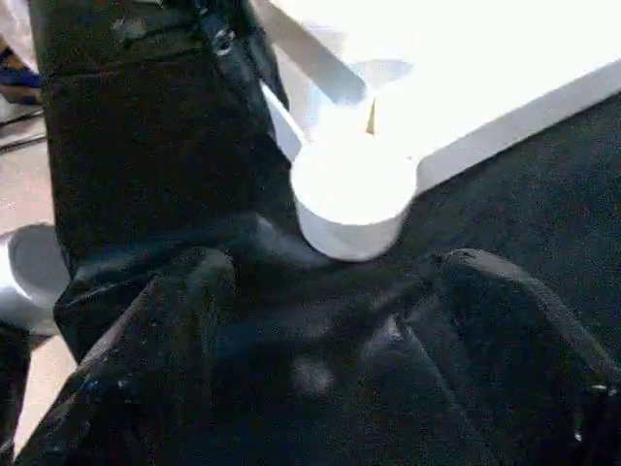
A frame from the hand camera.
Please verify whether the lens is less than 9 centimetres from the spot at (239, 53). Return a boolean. False
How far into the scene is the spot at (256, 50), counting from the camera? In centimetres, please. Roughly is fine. Approximately 21 centimetres
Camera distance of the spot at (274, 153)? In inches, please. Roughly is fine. Approximately 9 inches
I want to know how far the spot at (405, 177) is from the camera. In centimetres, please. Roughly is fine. Approximately 16 centimetres
